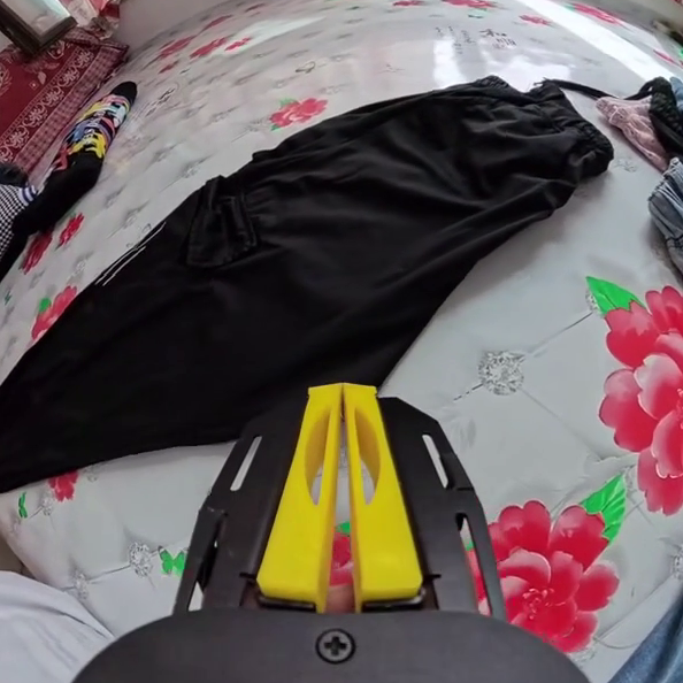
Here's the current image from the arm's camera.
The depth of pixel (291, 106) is 361 mm.
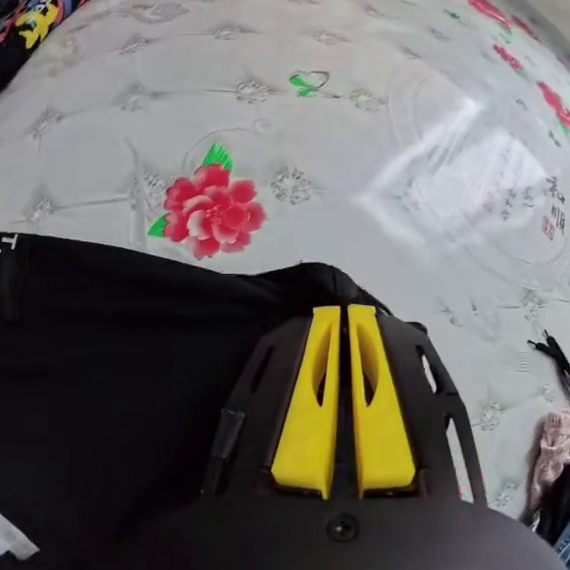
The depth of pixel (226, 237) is 182 mm.
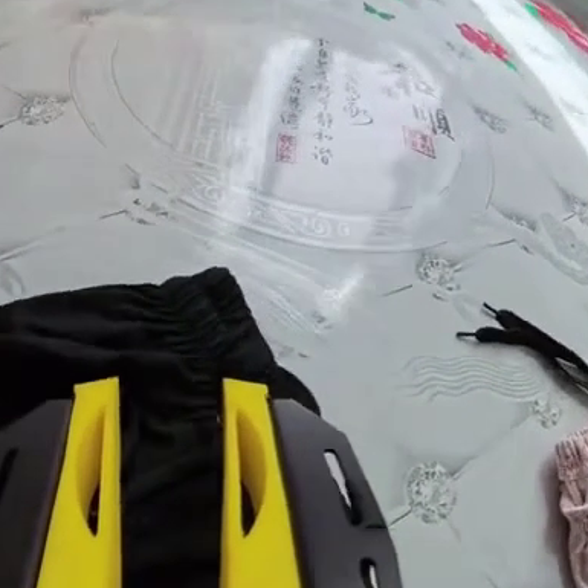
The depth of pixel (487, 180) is 316 mm.
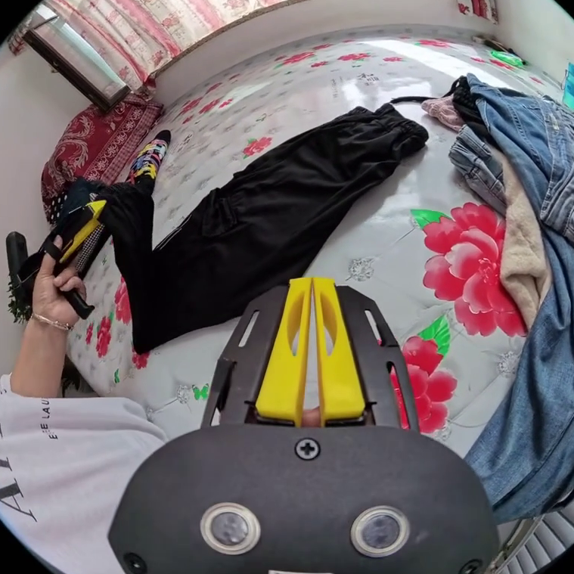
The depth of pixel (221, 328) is 284 mm.
